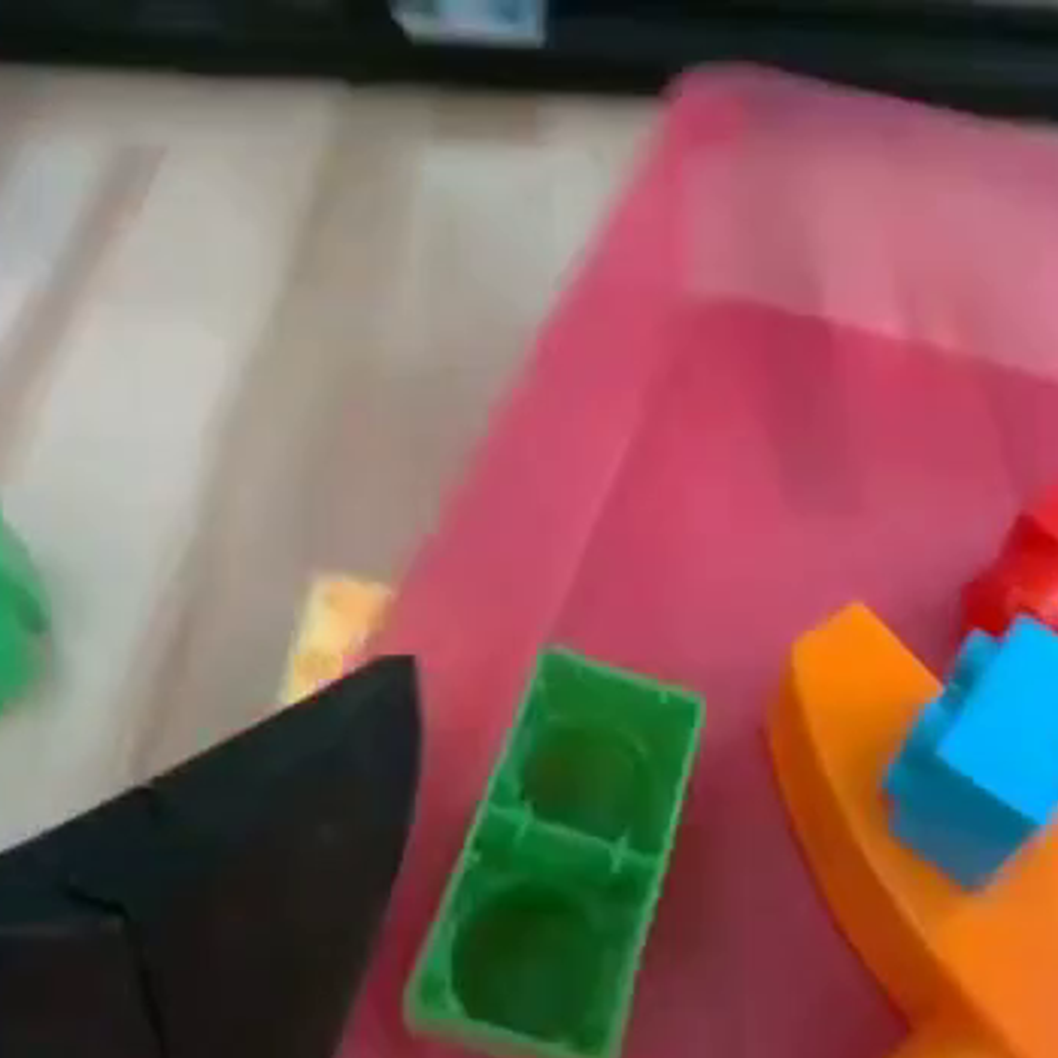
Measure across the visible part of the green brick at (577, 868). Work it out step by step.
Actual size ≈ 3.1 cm
Opposite edges: (469, 833), (659, 896)
Size in pixels = √((659 - 469)² + (896 - 833)²) = 200 px
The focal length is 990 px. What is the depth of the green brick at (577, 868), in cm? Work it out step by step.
Depth = focal length × actual size / size in pixels = 990 × 3.1 / 200 = 15.3 cm
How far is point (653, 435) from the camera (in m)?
0.268
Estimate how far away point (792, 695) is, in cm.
19.0
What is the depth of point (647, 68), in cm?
36.6
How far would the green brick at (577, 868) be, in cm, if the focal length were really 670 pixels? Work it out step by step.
Depth = focal length × actual size / size in pixels = 670 × 3.1 / 200 = 10.4 cm
